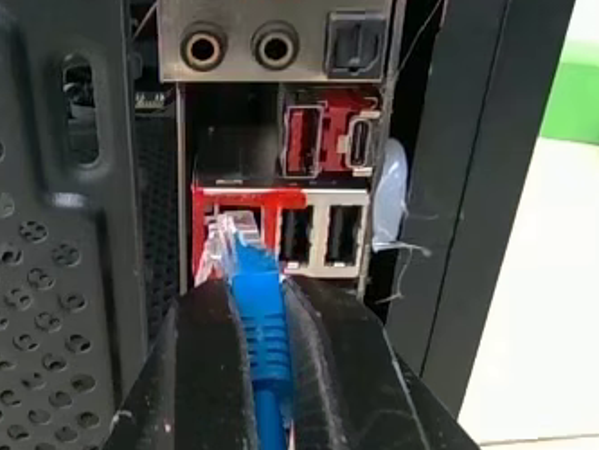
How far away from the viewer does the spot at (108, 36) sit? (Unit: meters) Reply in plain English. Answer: The depth of the spot at (108, 36) is 0.109 meters.
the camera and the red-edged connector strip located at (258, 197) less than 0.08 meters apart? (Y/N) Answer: N.
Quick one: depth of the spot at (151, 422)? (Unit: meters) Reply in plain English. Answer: From the lens, the spot at (151, 422) is about 0.067 meters away.
